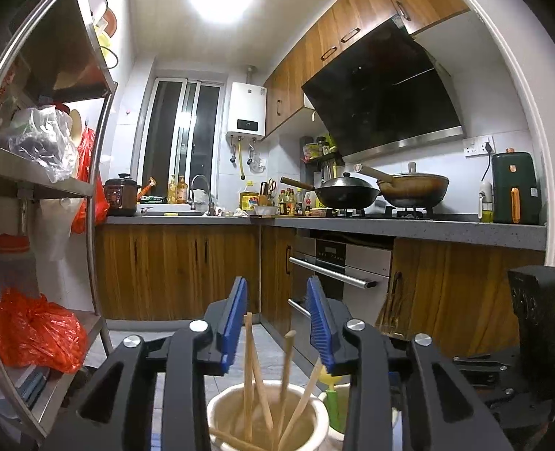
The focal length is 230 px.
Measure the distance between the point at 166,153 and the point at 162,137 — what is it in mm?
170

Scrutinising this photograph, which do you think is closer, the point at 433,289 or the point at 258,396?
the point at 258,396

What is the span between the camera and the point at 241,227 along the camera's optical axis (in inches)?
57.78

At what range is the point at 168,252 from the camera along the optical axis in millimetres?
1280

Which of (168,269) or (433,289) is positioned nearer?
(433,289)

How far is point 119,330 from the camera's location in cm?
113.7

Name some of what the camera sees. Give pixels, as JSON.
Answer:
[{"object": "cream ceramic jar", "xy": [223, 421]}]

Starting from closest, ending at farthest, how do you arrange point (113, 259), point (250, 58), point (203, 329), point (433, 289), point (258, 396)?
point (203, 329), point (258, 396), point (433, 289), point (113, 259), point (250, 58)

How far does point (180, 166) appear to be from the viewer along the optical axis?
190.9 centimetres

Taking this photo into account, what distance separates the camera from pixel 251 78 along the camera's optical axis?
194.8 cm

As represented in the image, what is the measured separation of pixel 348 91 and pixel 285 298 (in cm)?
121.5

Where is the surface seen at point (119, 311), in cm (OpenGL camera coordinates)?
(-104.6, -56.4, -114.1)

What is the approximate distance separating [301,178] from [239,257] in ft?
2.964

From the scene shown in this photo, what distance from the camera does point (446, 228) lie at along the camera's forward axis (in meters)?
0.385

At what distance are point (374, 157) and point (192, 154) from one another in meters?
1.584

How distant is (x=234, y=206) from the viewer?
1957mm

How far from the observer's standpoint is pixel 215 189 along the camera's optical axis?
197.2cm

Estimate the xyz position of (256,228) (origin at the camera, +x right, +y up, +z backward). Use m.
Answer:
(-0.140, -0.021, -1.509)
